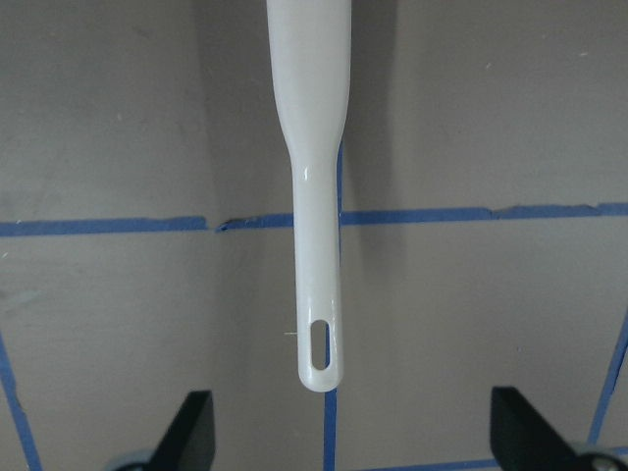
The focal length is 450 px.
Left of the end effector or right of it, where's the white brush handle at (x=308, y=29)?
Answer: Left.
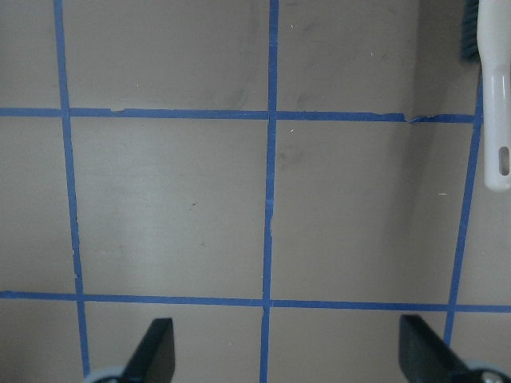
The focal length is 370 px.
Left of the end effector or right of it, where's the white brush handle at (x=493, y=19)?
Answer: Right.
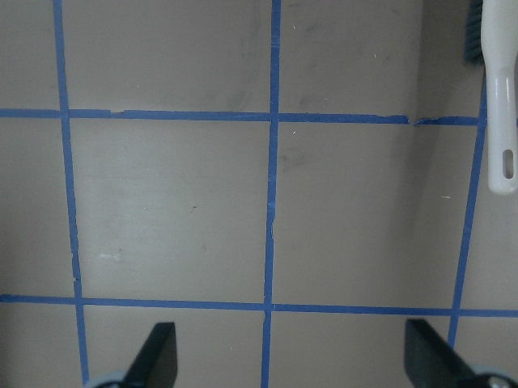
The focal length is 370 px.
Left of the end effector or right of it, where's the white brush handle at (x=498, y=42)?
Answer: Right.
